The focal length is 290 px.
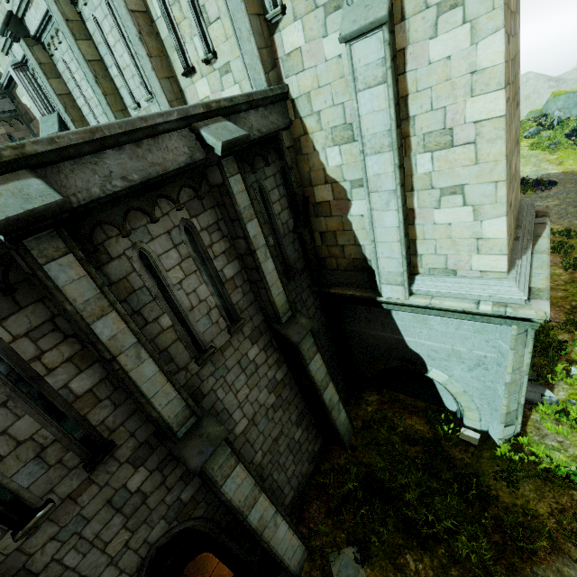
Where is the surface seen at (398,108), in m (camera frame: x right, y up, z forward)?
(2.13, 3.47, 5.57)

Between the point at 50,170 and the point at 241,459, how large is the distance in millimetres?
5772

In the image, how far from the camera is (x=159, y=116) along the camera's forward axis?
4449 millimetres

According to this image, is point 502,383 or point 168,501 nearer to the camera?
point 168,501

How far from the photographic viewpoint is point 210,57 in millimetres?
7281

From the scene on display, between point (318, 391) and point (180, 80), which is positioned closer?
point (318, 391)

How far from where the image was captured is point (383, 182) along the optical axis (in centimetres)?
602

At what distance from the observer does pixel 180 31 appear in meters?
7.48

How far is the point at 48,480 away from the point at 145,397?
159 cm

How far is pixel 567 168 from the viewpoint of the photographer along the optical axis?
2291 cm

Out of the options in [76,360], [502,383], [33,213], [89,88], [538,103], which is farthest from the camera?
[538,103]

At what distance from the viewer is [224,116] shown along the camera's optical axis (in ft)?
18.0

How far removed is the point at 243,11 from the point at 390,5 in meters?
2.97

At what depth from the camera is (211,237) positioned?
5.82 meters

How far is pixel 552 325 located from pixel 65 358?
14796 mm

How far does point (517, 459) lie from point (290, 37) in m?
11.6

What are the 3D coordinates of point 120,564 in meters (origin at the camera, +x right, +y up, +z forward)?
(-2.84, -4.67, 4.88)

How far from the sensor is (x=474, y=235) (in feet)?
19.6

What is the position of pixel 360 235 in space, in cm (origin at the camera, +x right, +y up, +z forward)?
(187, 137, 752)

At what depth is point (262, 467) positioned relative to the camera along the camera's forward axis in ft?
24.2

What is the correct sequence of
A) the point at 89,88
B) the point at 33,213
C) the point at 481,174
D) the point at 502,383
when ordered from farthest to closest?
the point at 89,88
the point at 502,383
the point at 481,174
the point at 33,213

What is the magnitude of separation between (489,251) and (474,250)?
272mm

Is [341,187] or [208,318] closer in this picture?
[208,318]
